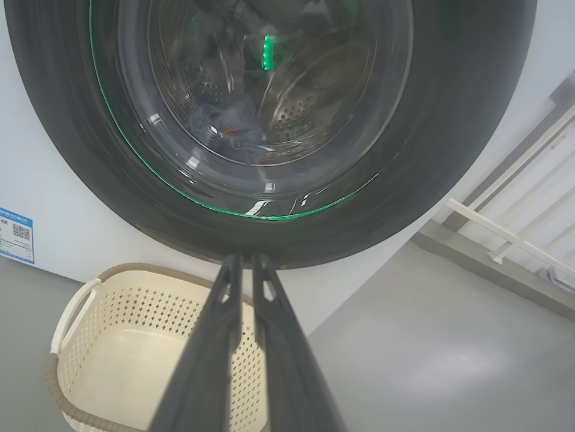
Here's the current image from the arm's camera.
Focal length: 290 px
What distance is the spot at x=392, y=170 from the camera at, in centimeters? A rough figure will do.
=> About 36 cm
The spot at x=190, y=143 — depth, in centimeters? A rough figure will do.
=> About 40 cm
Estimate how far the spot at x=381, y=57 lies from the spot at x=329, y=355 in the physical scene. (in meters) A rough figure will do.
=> About 0.63 m
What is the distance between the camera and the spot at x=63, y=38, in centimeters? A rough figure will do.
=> About 27 cm
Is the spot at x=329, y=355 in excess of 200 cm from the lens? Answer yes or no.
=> No
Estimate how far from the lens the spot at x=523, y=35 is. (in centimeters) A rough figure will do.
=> About 27 cm
